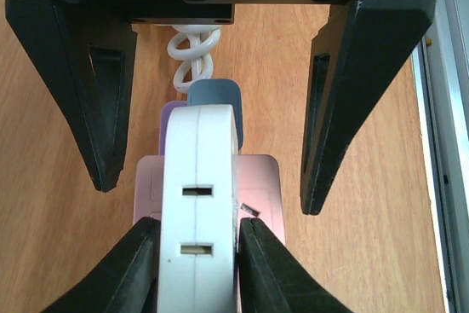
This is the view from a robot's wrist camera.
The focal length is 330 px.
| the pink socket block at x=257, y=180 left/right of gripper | right |
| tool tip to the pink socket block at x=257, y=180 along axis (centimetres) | 3.9 |
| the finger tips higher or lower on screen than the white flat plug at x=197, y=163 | lower |
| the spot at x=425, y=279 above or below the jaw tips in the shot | below |
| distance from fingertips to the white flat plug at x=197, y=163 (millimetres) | 27 |
